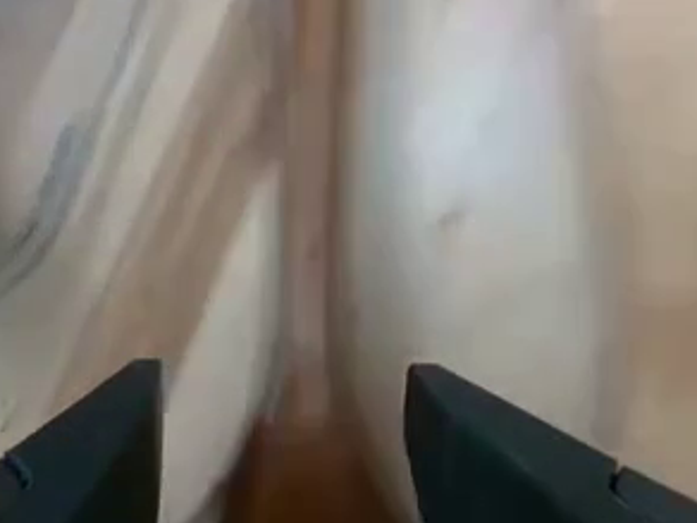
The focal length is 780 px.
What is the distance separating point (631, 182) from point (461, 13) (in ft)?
0.132

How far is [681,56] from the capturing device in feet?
0.451

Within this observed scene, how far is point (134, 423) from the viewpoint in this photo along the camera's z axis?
0.082 m

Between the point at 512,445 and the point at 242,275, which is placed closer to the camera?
the point at 512,445

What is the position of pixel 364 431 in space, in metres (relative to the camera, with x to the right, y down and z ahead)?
(0.002, 0.028, 0.129)

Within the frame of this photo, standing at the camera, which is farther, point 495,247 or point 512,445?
point 495,247

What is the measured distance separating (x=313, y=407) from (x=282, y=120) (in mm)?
50

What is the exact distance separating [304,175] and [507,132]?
0.114ft

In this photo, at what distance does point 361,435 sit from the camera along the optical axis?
12.9cm

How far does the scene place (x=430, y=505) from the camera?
0.096m

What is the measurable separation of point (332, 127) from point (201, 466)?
62mm

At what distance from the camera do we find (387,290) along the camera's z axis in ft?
0.434

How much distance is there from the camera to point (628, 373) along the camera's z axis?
13.0 centimetres

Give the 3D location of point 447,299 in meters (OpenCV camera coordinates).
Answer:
(0.016, 0.006, 0.132)

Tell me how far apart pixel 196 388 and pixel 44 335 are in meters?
0.029

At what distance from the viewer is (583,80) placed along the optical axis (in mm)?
138

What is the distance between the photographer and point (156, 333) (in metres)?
0.131

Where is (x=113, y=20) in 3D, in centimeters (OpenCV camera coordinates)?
(-4.4, -4.5, 13.9)

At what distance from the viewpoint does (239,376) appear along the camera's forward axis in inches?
5.11

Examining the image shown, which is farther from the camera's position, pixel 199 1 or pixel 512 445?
pixel 199 1

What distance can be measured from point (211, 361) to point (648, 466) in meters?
0.071
